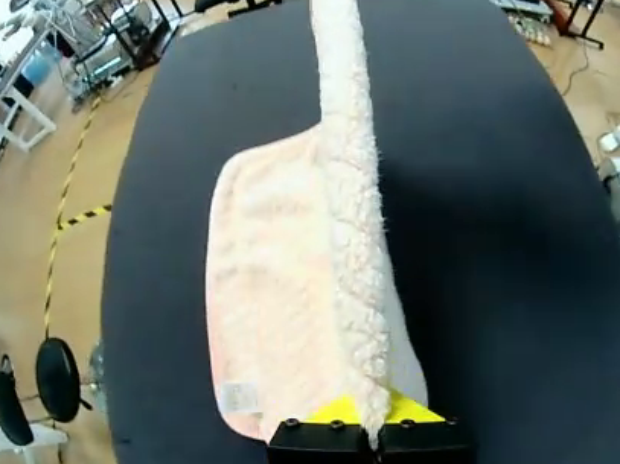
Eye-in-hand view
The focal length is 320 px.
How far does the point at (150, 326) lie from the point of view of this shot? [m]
0.345
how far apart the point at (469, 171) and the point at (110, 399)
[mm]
530
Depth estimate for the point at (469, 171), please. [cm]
33.1
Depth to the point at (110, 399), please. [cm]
32.3
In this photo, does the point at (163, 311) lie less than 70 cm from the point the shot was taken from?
Yes.
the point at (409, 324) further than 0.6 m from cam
No.
